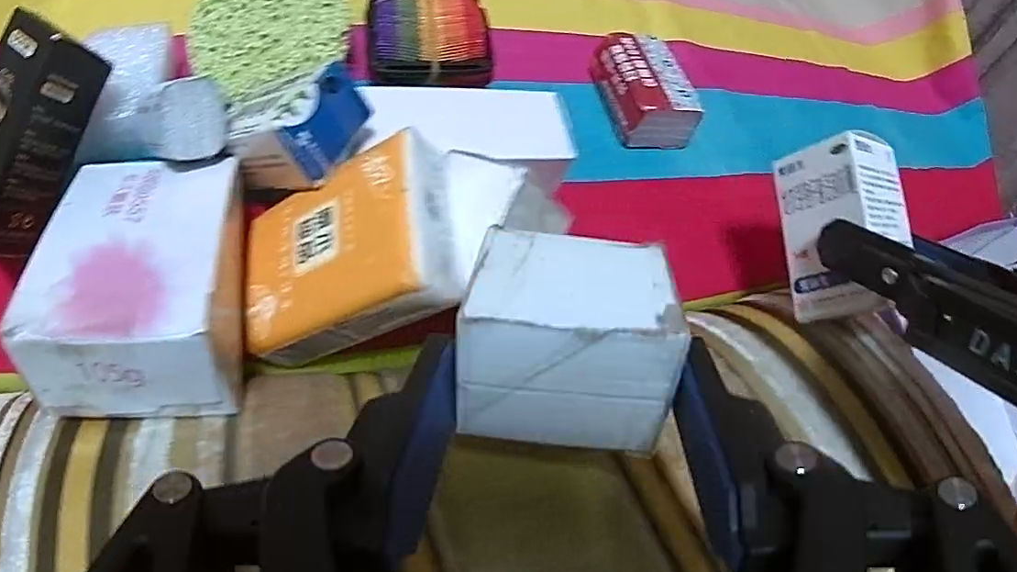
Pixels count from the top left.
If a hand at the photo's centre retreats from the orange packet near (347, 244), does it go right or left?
right
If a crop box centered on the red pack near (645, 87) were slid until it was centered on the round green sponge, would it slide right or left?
left
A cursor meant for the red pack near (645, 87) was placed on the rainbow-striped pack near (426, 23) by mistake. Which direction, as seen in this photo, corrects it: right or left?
right
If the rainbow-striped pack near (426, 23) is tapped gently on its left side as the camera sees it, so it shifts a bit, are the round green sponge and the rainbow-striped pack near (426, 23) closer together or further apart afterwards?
further apart
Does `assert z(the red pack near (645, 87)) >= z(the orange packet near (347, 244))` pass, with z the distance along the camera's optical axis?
yes
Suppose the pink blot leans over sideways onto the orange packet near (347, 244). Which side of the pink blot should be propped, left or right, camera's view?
right
